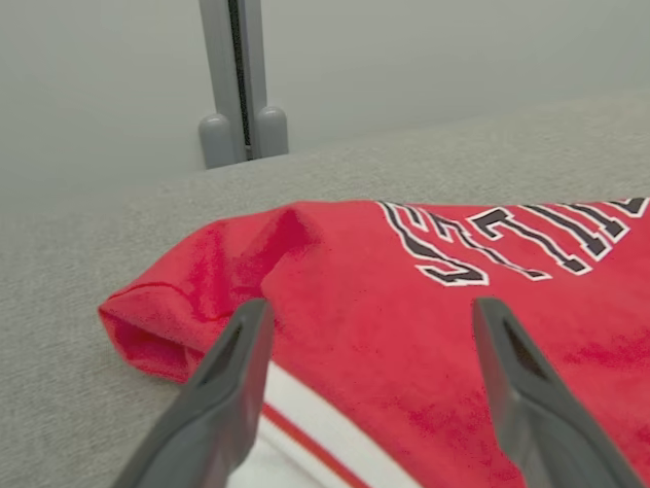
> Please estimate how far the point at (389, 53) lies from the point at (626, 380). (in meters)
That's roughly 0.609 m.
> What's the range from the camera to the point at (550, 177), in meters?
Roughly 0.332 m from the viewpoint.
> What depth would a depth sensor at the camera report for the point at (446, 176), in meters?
0.335 m from the camera.
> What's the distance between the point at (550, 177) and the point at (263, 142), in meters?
0.457 m
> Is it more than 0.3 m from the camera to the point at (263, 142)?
Yes.
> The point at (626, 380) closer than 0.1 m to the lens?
No.
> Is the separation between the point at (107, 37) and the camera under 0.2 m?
No.
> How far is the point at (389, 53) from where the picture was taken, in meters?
Looks like 0.707 m.
